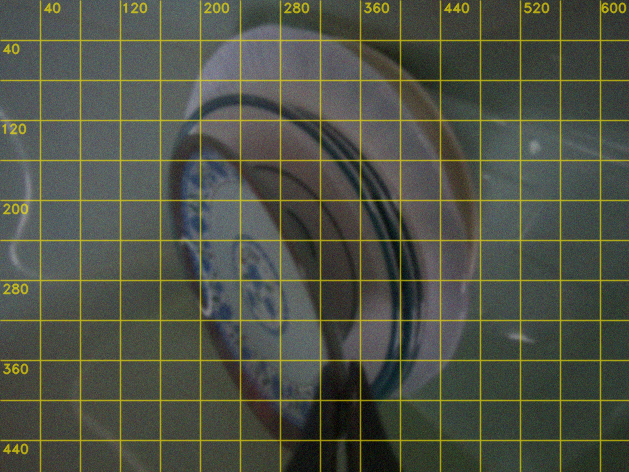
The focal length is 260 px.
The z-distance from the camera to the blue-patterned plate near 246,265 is 14.3 cm.
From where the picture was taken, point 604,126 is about 10.9 cm away.
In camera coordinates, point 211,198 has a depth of 14.2 cm.
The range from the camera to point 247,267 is 14.3 cm.
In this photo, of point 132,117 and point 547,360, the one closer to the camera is point 547,360.
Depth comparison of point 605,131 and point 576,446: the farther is point 576,446.
